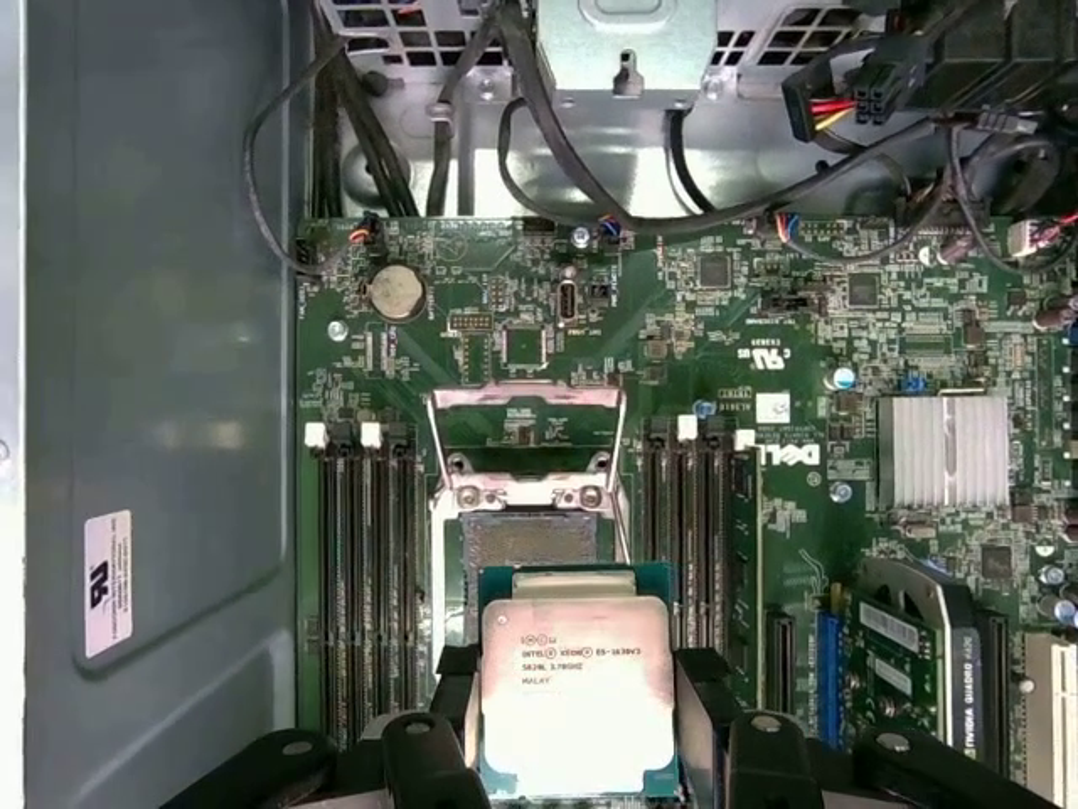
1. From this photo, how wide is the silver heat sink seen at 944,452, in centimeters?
Approximately 4.6 centimeters
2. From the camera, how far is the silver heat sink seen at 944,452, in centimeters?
Approximately 24.7 centimeters
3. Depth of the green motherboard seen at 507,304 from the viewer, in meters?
Approximately 0.259 meters
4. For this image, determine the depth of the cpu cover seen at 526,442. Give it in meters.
Approximately 0.258 meters
